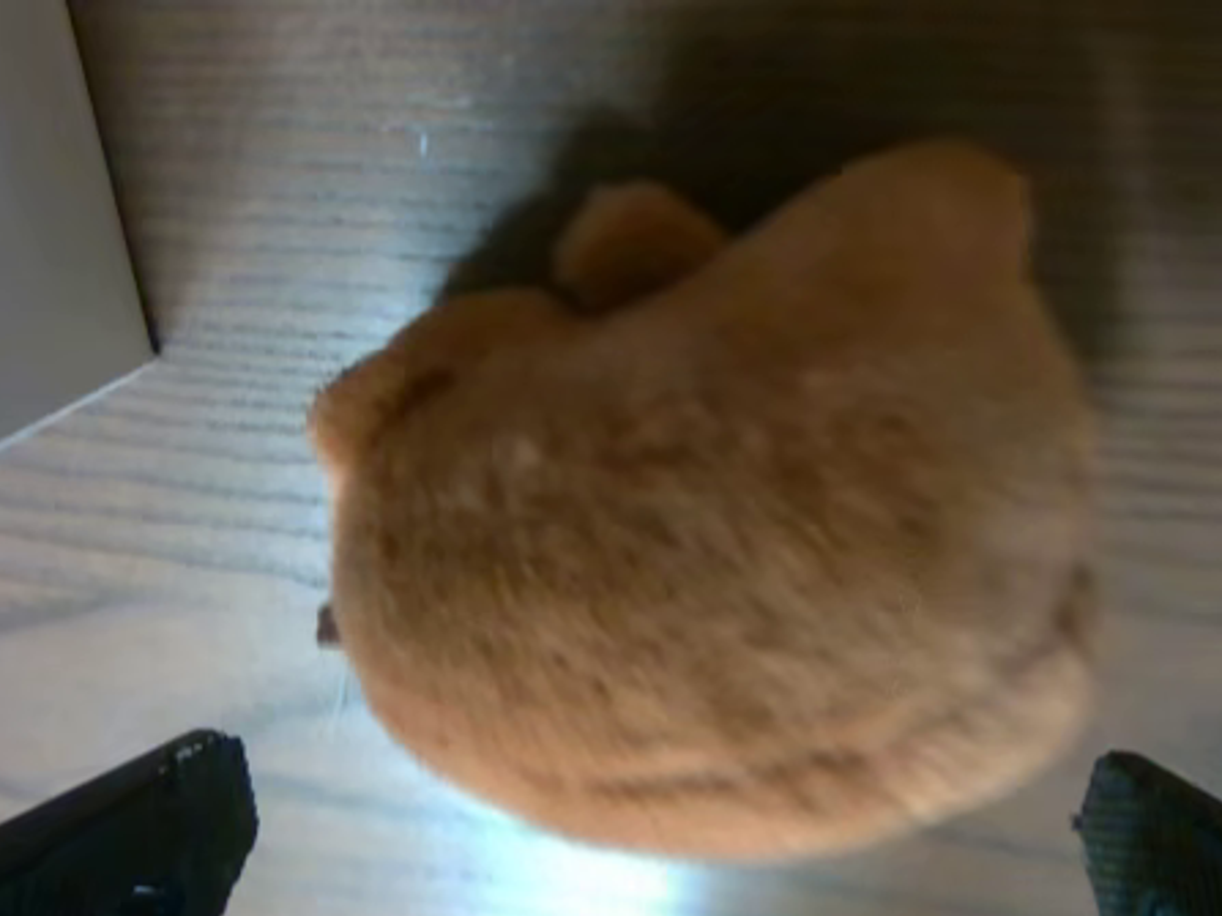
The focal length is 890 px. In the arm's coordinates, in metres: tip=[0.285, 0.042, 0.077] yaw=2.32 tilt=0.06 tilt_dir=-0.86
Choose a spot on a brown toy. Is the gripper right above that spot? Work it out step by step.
Brown toy: at (712, 613)
Where the gripper would land: (658, 799)
Offset right in the picture: about 0.005 m
Offset up in the picture: about 0.021 m
Picture right, in the arm's axes = (cos(yaw), sin(yaw)) = (cos(2.32), sin(2.32)) = (-0.681, 0.732)
Picture up, in the arm's axes = (-sin(yaw), cos(yaw)) = (-0.732, -0.681)
Move = offset right * picture right + offset up * picture up = 0.005 * (-0.681, 0.732) + 0.021 * (-0.732, -0.681) = (-0.019, -0.011) m
New position = tip + move = (0.285, 0.042) + (-0.019, -0.011) = (0.266, 0.031) m
Distance to move = sqrt((-0.019)^2 + (-0.011)^2) = 0.022 m
Lined up (within 0.02 m)? 0.022 >= 0.02, so no
